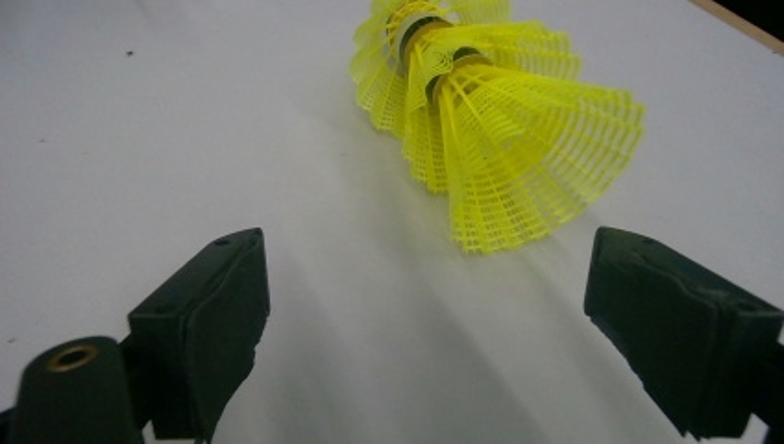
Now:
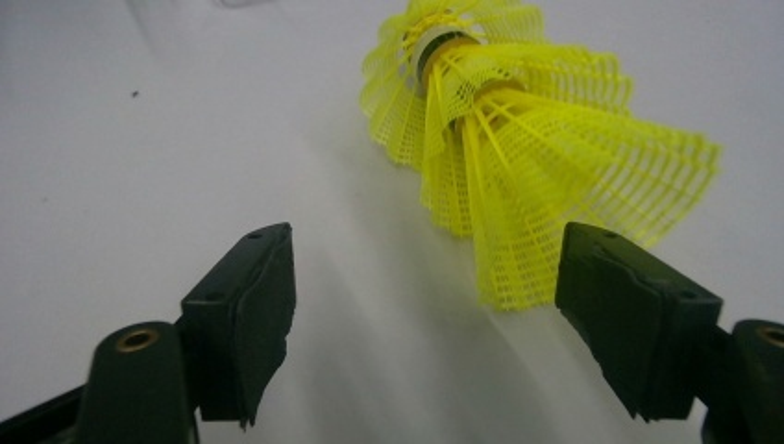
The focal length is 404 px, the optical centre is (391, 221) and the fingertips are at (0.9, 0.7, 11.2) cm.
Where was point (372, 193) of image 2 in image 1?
[356, 154]
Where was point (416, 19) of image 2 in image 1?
[400, 4]
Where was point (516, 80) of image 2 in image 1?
[486, 58]
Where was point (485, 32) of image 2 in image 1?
[459, 19]
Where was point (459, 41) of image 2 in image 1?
[437, 24]
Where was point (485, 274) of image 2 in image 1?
[457, 226]
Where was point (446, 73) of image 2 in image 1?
[426, 49]
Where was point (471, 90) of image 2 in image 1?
[447, 66]
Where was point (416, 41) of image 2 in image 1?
[399, 25]
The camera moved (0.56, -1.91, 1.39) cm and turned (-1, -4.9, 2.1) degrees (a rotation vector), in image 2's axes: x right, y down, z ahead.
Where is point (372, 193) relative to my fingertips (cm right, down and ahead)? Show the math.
In image 1: (356, 154)
Lens distortion: small
Without the rotation = (356, 154) rotated by (1, 4.9, -2.1) degrees = (388, 148)
Parallax in y = 148 - 193 = -45 px
Pixels from centre = 148 - 221 = -73 px
Depth = (focal length · move down - pixels from centre · move ahead) / parallax = (404 · (-1.91) - (-73) · 1.39) / (-45) = (-771.64 - (-101.47)) / (-45) = -670.17 / (-45) = 14.9 cm
Right of the camera = (x - centre x) · depth / focal length = (372 - 391) · 14.9 / 404 = -0.7 cm
Down from the camera = (y - centre y) · depth / focal length = (193 - 221) · 14.9 / 404 = -1.0 cm
Offset = (right, down, depth) - fingertips = (-0.7, -1.0, 14.9) - (0.9, 0.7, 11.2) = (-1.6, -1.7, 3.7) cm
Between the fingers? no
